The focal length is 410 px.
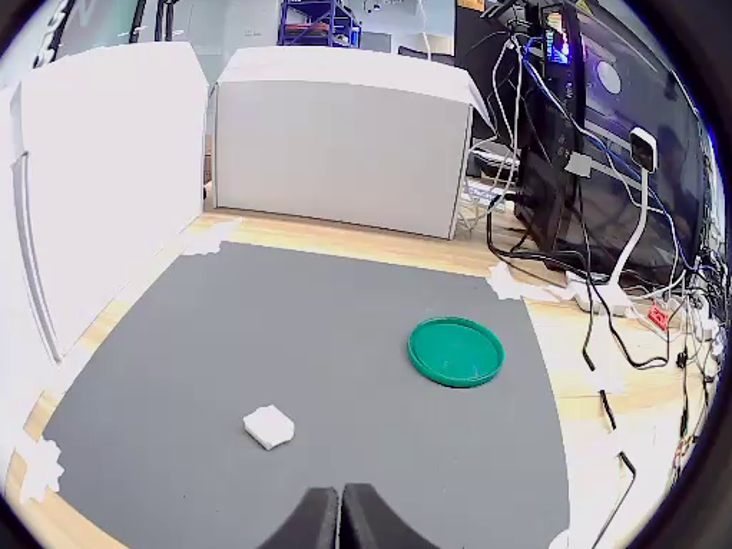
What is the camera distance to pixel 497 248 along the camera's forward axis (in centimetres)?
51.7

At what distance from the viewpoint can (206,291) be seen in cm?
37.4

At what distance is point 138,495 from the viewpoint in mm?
168

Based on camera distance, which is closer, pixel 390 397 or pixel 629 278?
pixel 390 397

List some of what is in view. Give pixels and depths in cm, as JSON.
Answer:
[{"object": "white terminal", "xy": [268, 427], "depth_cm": 23.5}, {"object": "green lid", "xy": [457, 349], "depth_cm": 33.4}]

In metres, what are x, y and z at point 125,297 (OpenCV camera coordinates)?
(-0.241, 0.024, 0.345)

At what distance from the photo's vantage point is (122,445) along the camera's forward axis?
0.654ft

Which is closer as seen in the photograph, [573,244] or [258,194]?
[573,244]

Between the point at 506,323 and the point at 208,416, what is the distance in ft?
0.93

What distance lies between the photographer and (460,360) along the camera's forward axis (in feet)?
1.05

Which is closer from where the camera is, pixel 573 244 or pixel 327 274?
pixel 327 274

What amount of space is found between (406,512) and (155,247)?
39.1 centimetres

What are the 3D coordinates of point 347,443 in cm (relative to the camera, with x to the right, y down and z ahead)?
(-1.0, 10.9, 24.2)

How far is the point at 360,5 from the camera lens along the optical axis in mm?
3534

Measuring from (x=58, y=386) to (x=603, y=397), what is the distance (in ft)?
1.59

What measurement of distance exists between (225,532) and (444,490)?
0.446 feet

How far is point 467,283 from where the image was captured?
17.30 inches

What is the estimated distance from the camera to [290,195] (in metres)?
0.54
